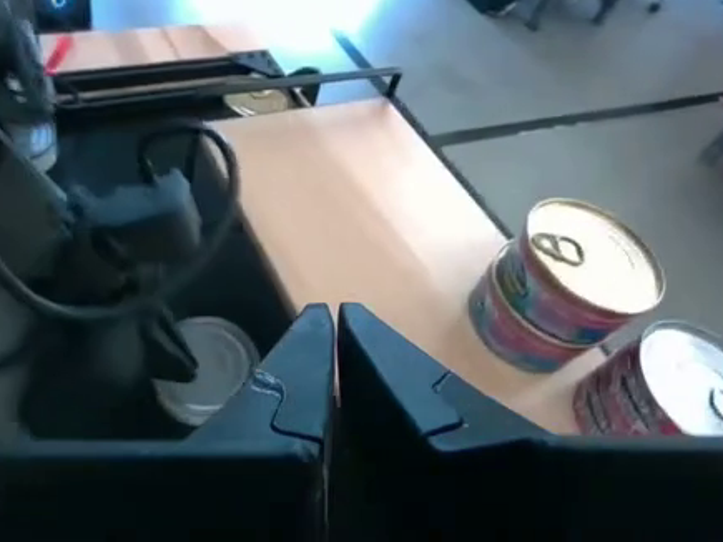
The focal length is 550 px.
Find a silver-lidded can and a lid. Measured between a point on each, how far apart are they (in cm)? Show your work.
Silver-lidded can: pixel (678, 386), depth ≈ 30.4 cm
Lid: pixel (592, 253), depth ≈ 33.0 cm
Offset across the image ≈ 8.3 cm
Depth offset = 33.0 - 30.4 = 2.6 cm
Distance = √(offset across the image² + depth offset²) = √(8.3² + 2.6²) = 8.7 cm
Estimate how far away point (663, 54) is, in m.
3.184
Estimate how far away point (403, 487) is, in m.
0.066
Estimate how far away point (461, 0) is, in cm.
314.5
